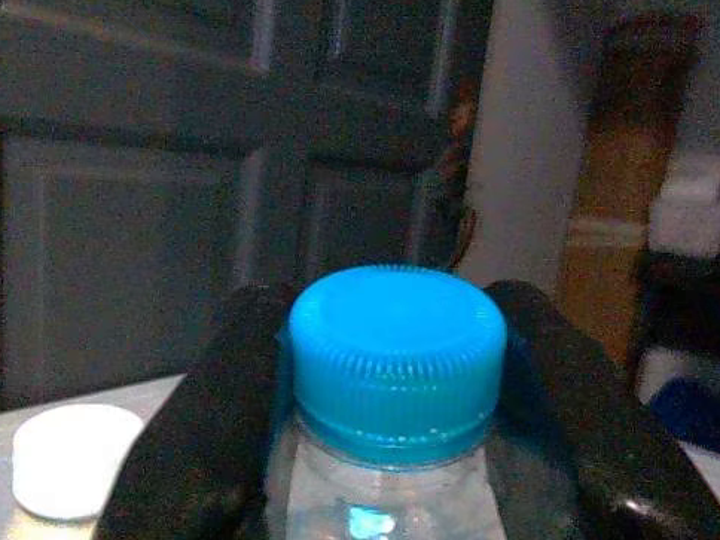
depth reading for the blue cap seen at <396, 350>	7 cm
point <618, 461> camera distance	6 cm
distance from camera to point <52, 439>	18 cm
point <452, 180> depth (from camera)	90 cm
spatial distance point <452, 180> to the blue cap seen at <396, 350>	85 cm
